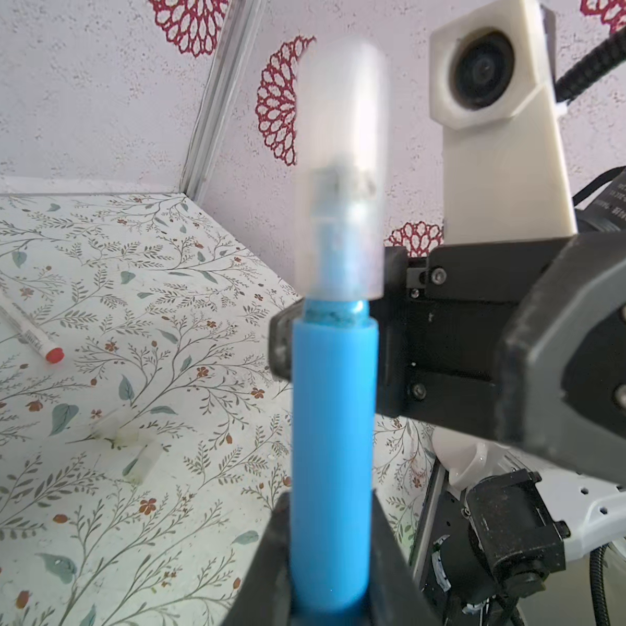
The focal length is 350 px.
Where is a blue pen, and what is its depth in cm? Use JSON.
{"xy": [330, 83], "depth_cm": 5.8}
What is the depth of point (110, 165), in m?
0.65
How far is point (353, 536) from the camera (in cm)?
6.3
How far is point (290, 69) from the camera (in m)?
0.67
